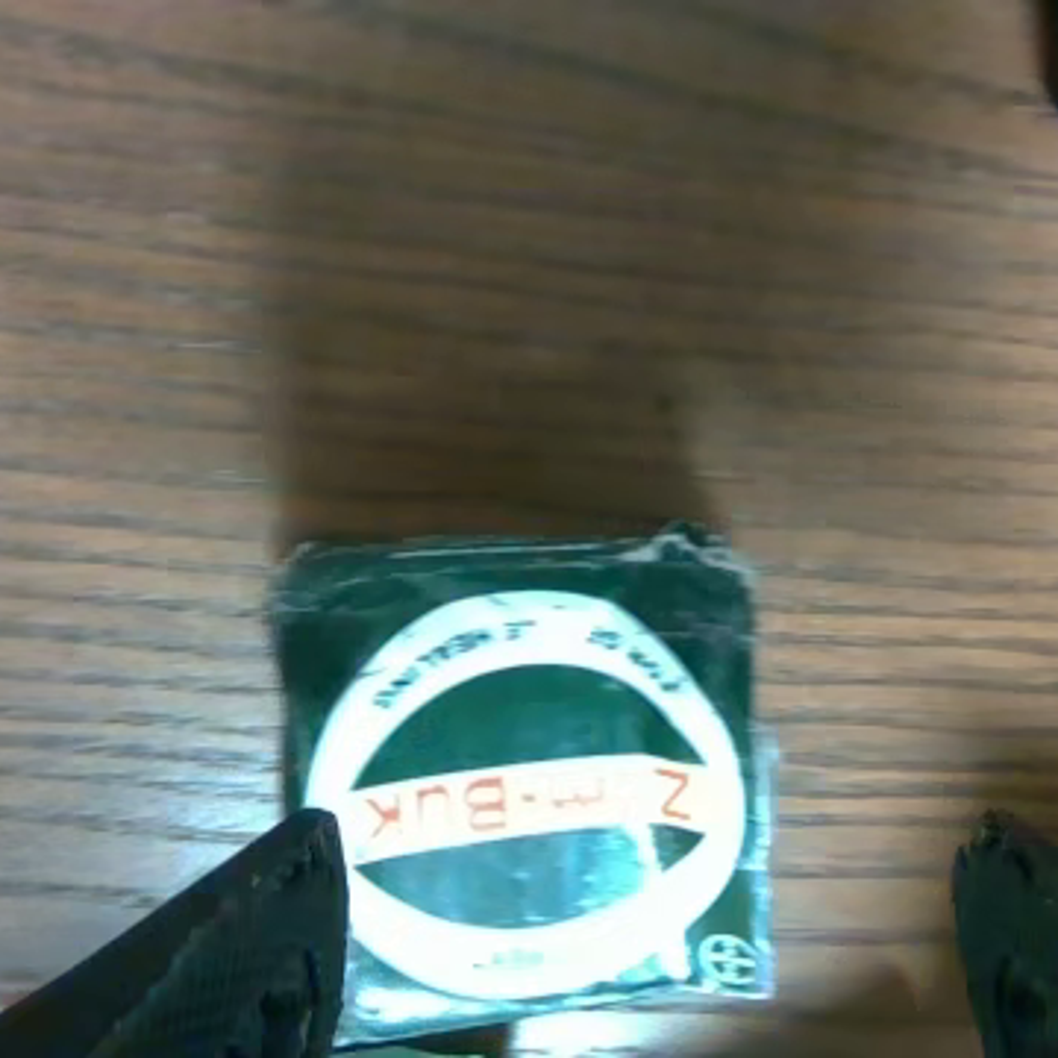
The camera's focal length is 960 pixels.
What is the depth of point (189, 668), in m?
0.133
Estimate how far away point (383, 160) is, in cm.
12.9
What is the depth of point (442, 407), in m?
0.135
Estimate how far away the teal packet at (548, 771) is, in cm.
11.7
